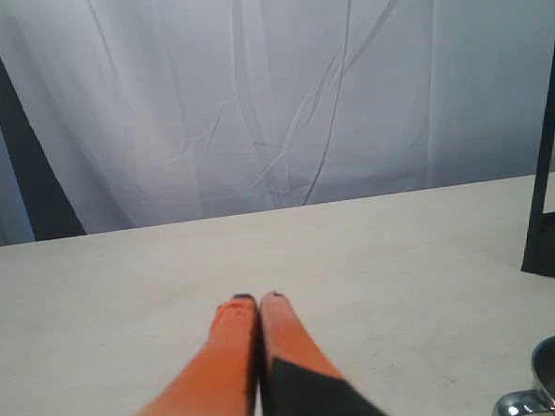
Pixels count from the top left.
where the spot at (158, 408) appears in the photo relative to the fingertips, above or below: Below.
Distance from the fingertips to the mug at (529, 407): 21.1 cm.
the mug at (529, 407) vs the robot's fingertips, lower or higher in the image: Lower.
